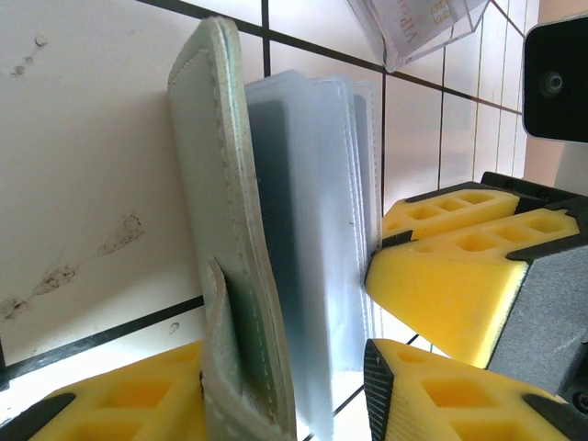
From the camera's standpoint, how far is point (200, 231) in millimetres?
113

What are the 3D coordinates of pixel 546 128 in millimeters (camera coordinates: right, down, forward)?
(100, -37, 141)

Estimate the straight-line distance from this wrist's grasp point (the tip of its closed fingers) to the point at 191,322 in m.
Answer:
0.054

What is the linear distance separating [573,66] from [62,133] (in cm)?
16.5

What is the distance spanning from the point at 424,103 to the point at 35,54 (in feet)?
0.808

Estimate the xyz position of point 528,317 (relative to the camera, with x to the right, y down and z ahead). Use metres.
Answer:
(0.065, 0.026, 0.099)

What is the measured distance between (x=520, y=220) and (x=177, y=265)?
0.114m

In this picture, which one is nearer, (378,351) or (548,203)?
(378,351)

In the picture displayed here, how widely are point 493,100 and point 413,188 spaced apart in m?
0.230

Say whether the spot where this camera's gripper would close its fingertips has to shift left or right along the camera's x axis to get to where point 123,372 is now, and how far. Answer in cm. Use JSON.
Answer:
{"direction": "left", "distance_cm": 3.5}

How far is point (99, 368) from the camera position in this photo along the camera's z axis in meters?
0.109

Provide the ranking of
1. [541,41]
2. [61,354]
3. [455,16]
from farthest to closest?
1. [455,16]
2. [541,41]
3. [61,354]

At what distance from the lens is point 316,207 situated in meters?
0.088

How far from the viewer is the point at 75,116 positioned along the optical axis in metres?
0.097

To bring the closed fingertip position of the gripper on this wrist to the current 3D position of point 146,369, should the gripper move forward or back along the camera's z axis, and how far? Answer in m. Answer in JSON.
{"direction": "back", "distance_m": 0.022}

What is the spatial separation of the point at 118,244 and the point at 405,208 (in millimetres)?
100

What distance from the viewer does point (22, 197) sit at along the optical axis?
0.296 ft

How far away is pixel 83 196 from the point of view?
101 millimetres

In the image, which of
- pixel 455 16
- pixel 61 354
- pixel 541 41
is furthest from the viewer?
pixel 455 16

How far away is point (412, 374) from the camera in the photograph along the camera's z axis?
0.229 ft

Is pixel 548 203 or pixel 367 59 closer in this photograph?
pixel 548 203

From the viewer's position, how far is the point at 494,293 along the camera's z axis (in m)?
0.093

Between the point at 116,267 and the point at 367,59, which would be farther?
the point at 367,59

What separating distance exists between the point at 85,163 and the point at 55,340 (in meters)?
0.050

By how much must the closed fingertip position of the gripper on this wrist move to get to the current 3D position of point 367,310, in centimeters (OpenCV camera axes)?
(2.3, -0.6, 2.3)

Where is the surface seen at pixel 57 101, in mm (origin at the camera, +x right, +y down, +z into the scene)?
(-61, -32, 94)

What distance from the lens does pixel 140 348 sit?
0.388 feet
